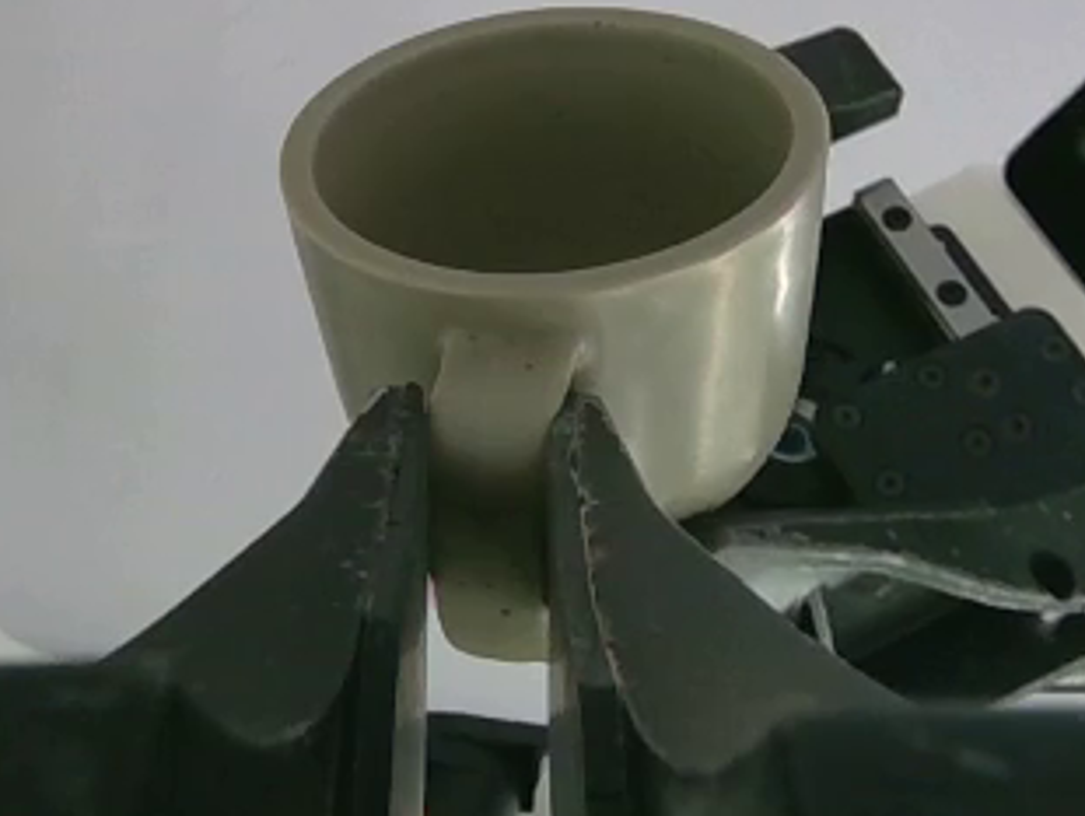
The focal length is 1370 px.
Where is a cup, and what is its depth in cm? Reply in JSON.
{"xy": [547, 208], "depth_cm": 19.5}
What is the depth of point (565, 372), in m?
0.142
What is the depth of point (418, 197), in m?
0.185
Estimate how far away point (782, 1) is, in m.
0.728
